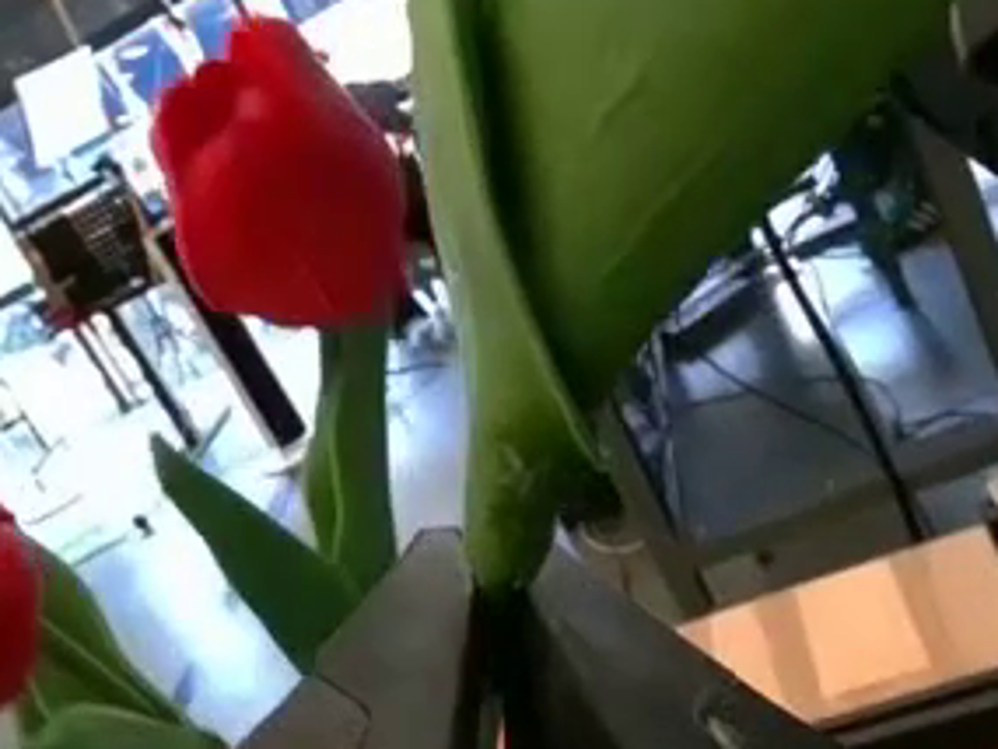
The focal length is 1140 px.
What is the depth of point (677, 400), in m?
2.52
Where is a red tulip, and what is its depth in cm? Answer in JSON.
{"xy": [274, 155], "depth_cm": 15.7}
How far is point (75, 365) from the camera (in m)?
4.79
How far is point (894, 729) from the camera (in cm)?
41.2
